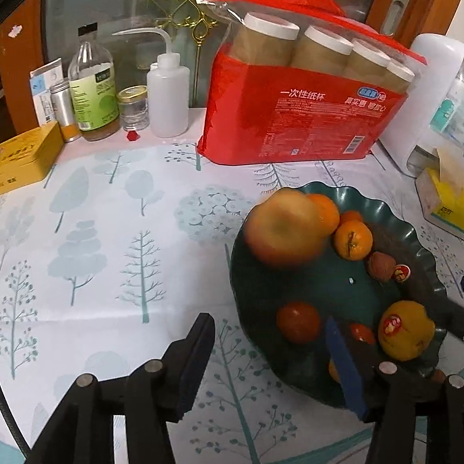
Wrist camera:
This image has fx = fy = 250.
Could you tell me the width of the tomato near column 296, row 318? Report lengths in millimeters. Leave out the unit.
34

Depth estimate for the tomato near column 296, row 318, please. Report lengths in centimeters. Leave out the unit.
18.1

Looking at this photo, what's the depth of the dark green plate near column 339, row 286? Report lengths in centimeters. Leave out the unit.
23.2

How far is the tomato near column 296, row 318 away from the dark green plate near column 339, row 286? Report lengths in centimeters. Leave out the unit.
7.2

